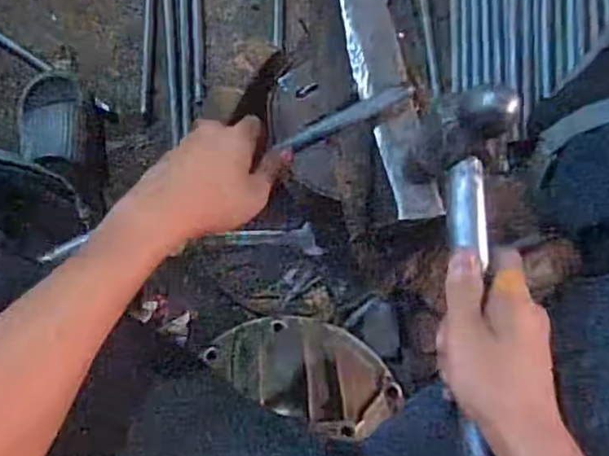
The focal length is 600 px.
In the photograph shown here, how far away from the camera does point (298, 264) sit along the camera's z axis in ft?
2.847

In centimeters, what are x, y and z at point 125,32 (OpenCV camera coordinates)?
(-26.3, -28.8, 83.8)

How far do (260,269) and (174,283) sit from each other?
12.4 cm

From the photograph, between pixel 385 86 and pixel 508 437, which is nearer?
pixel 508 437

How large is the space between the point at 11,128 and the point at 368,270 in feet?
1.758

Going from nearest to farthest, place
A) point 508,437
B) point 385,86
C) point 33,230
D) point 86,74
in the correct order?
point 508,437 → point 385,86 → point 33,230 → point 86,74

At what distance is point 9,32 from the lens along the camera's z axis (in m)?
0.822

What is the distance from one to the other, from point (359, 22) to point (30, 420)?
405mm

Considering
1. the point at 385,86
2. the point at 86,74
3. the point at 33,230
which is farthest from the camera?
the point at 86,74

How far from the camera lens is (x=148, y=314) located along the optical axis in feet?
2.732

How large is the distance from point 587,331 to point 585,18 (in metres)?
0.435

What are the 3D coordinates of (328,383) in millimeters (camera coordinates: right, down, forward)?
(25, 180, 742)

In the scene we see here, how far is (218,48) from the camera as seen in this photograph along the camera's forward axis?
84.4cm

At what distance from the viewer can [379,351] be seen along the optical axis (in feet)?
2.783

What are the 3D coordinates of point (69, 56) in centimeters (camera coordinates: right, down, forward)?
(-34.1, -24.8, 82.0)

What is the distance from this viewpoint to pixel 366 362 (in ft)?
2.711

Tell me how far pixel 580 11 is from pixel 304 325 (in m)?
0.587

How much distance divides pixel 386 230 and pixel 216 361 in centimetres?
28.4

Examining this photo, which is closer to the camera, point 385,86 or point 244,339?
point 385,86

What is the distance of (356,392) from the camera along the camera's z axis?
0.757m

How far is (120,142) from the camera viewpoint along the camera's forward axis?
32.49 inches

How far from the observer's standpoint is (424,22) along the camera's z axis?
0.888 m
